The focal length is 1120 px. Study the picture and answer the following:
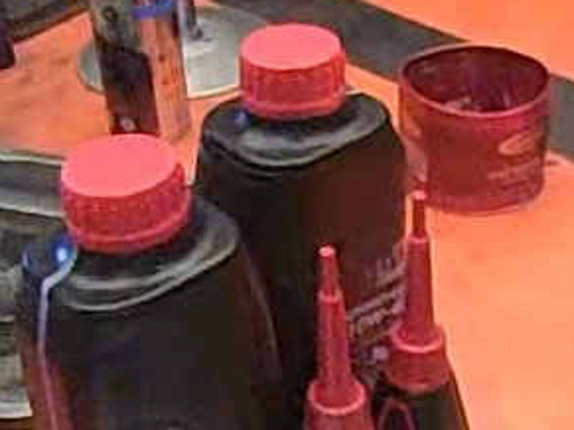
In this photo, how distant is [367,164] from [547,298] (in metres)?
0.250

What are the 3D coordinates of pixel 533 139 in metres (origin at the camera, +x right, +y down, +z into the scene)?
(0.161, -0.050, 0.741)

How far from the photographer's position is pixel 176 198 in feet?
1.266

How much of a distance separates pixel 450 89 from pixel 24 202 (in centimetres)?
32.0

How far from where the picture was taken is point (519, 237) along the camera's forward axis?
2.435 feet

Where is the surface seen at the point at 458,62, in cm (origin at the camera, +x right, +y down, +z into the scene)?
(12.0, -10.7, 78.6)

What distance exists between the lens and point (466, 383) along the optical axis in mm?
627

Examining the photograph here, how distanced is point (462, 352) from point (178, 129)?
1.130 feet

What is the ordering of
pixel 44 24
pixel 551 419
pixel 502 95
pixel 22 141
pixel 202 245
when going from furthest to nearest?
pixel 44 24
pixel 22 141
pixel 502 95
pixel 551 419
pixel 202 245

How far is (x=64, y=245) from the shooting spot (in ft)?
1.328

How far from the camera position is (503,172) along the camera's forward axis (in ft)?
2.451

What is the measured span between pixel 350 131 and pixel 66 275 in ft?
0.473

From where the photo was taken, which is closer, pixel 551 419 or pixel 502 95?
pixel 551 419

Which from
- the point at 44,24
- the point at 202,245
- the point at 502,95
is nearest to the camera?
the point at 202,245

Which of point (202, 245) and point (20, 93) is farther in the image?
point (20, 93)

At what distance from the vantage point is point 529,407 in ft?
2.015

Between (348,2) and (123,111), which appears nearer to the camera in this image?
(123,111)

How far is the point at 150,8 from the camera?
82.4 centimetres

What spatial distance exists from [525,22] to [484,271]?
37.1 centimetres

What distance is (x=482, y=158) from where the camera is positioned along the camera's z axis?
740 mm

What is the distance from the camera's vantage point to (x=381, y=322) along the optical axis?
0.522 metres

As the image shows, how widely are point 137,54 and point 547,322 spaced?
0.364 meters

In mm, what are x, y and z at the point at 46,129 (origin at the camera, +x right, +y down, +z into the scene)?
(-200, -71, 920)
